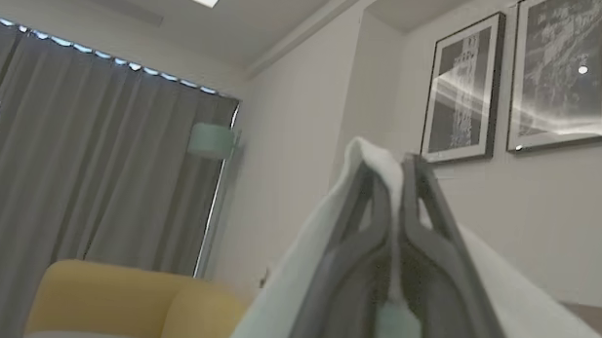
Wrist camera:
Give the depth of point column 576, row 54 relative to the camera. The z-distance from the camera to point column 576, row 54 is 1.40 metres.
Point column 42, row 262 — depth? The distance between the lens and point column 42, row 262 is 3.52 metres.
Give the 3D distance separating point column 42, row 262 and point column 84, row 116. The real-world distance between point column 42, row 262 and point column 84, row 116 is approximately 1.02 metres.
